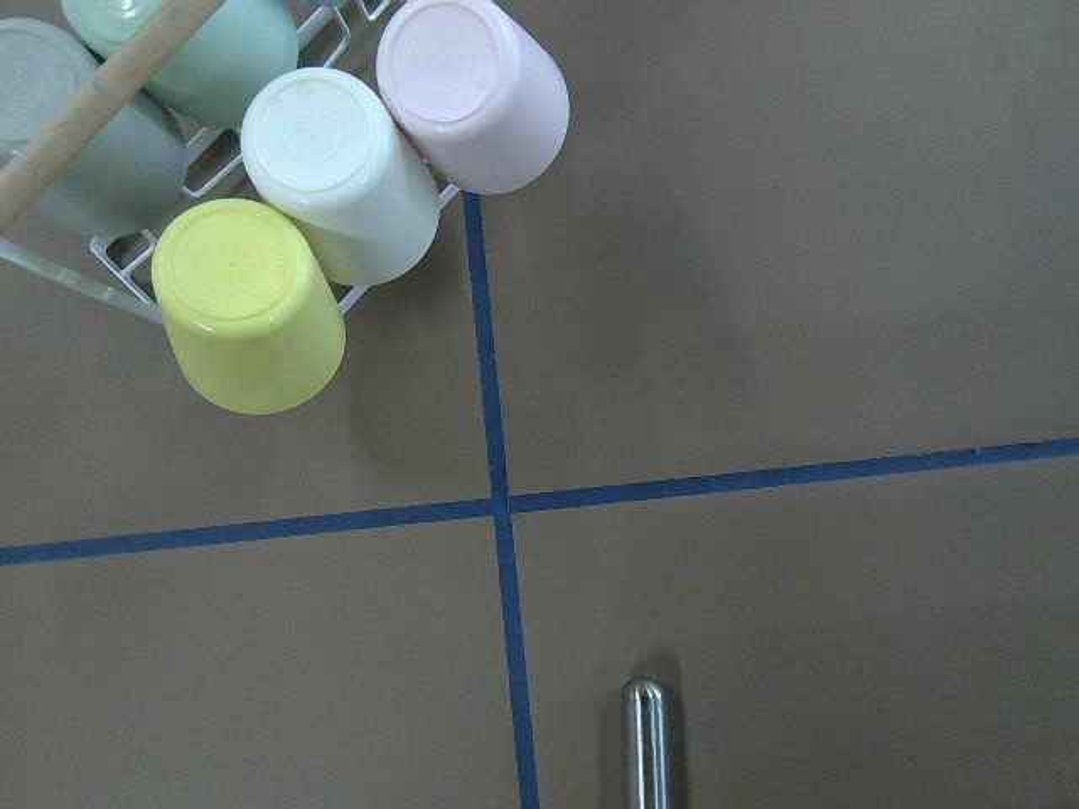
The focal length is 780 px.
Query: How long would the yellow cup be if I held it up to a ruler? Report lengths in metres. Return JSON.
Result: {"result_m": 0.093}
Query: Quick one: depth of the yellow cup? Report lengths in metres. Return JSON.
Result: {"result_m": 0.290}
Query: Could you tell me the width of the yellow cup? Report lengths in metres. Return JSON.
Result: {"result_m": 0.063}
